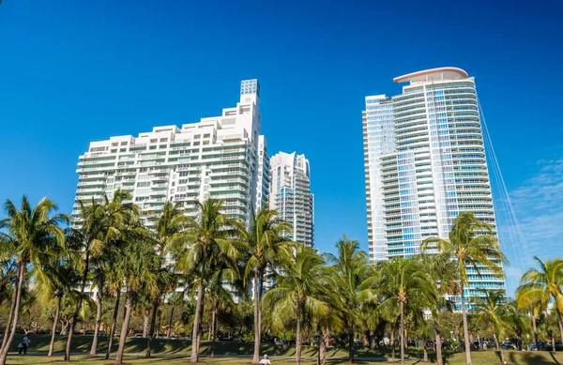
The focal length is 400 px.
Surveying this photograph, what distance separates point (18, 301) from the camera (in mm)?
25250

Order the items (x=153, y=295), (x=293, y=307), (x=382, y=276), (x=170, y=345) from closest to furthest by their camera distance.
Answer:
1. (x=293, y=307)
2. (x=153, y=295)
3. (x=382, y=276)
4. (x=170, y=345)

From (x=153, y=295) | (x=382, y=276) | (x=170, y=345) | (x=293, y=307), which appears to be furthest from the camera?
(x=170, y=345)

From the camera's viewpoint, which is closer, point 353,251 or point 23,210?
point 23,210

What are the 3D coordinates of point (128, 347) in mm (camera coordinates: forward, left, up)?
(45094, 17385, -18714)

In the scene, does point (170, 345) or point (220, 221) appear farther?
point (170, 345)

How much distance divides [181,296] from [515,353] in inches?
1379

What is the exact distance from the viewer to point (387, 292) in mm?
35156

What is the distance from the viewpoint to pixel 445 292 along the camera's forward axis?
38094mm

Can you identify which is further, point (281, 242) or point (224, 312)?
point (224, 312)

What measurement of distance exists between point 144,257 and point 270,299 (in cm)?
1015

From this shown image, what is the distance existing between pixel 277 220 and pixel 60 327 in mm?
64305

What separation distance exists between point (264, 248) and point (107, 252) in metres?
13.0

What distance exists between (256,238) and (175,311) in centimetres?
5146

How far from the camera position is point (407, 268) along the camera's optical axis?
3269 centimetres

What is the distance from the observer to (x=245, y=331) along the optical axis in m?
69.8

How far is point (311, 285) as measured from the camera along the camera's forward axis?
26297 mm

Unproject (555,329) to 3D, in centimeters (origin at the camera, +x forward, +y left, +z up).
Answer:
(6025, -4155, -2230)

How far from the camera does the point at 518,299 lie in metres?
33.6

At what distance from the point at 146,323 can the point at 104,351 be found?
26615mm

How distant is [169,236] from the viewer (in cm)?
3678

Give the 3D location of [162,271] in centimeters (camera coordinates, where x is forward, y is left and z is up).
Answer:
(3278, 978, -734)

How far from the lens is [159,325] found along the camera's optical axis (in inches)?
2783
